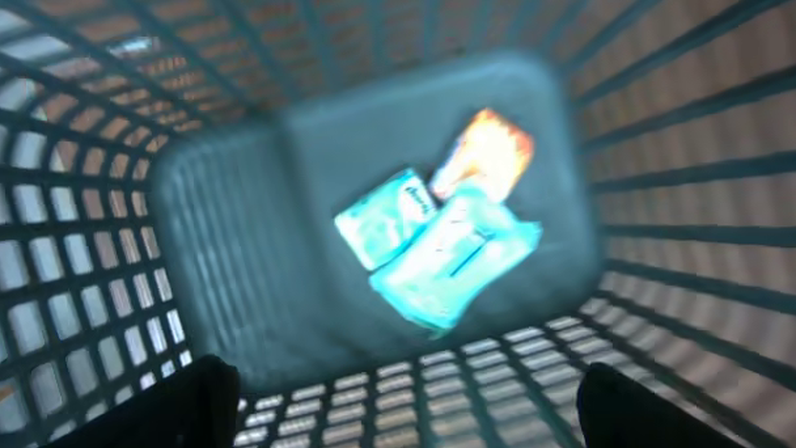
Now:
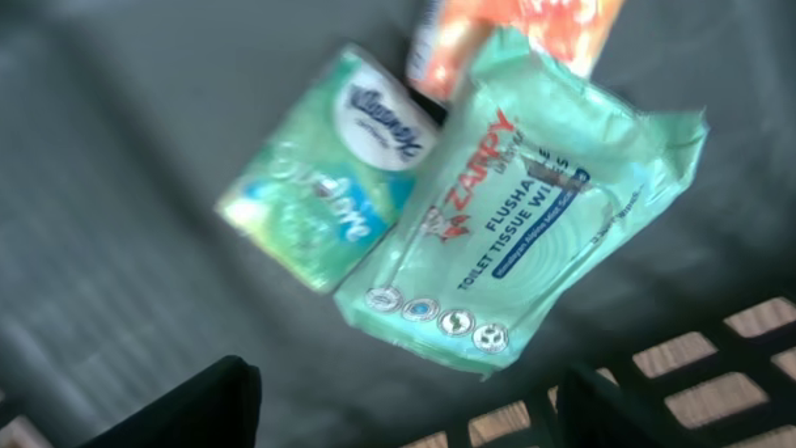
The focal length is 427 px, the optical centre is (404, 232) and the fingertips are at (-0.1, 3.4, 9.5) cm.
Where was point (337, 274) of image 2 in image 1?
[379, 263]
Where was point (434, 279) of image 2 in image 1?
[423, 273]
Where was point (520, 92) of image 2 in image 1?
[474, 201]
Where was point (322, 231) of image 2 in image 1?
[380, 241]
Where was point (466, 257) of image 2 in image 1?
[439, 265]
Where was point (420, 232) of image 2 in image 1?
[421, 250]
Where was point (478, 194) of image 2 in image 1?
[449, 237]
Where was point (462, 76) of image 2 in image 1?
[452, 190]
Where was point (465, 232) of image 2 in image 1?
[441, 253]
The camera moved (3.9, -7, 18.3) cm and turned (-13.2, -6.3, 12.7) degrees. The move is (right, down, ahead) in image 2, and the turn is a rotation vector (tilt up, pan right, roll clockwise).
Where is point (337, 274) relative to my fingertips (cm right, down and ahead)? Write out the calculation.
Match in image 1: (379, 263)
Lens distortion: small
With the camera's turn undone = (379, 263) rotated by (13.2, 6.3, -12.7) degrees = (422, 164)
Disparity in y = 164 − 274 = -110 px
Pixels from centre = 164 − 232 = -68 px
Depth = (focal length × move down − pixels from centre × move ahead) / disparity = (427 × (-7) − (-68) × 18.3) / (-110) = (-2989 − (-1244.4)) / (-110) = -1744.6 / (-110) = 15.9 cm
Right of the camera = (x − centre x) × depth / focal length = (337 − 404) × 15.9 / 427 = -2.5 cm
Down from the camera = (y − centre y) × depth / focal length = (274 − 232) × 15.9 / 427 = 1.6 cm
From the fingertips = (right, down, depth) − fingertips = (-2.5, 1.6, 15.9) − (-0.1, 3.4, 9.5) = (-2.4, -1.8, 6.4) cm
Is that point where the fingertips would close? no
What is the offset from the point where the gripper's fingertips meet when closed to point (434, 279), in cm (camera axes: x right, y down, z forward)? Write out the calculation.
Match in image 1: (423, 273)
Lens distortion: small
With the camera's turn undone = (423, 273) rotated by (13.2, 6.3, -12.7) degrees = (468, 164)
Disparity in y = 164 − 279 = -115 px
Pixels from centre = 164 − 232 = -68 px
Depth = (focal length × move down − pixels from centre × move ahead) / disparity = (427 × (-7) − (-68) × 18.3) / (-115) = (-2989 − (-1244.4)) / (-115) = -1744.6 / (-115) = 15.2 cm
Right of the camera = (x − centre x) × depth / focal length = (434 − 404) × 15.2 / 427 = 1.1 cm
Down from the camera = (y − centre y) × depth / focal length = (279 − 232) × 15.2 / 427 = 1.7 cm
From the fingertips = (right, down, depth) − fingertips = (1.1, 1.7, 15.2) − (-0.1, 3.4, 9.5) = (1.2, -1.7, 5.7) cm
Is that point where the fingertips would close? no
